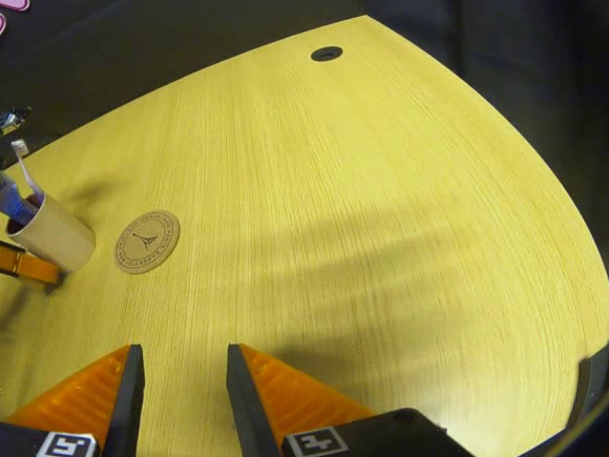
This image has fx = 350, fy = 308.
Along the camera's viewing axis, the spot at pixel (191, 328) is 26.2 cm out.
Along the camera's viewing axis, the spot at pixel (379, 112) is 35.9 cm out.
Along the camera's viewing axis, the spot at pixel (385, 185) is 29.9 cm out.
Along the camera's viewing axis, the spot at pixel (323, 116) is 38.4 cm out.
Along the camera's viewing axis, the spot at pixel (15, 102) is 47.0 cm out.
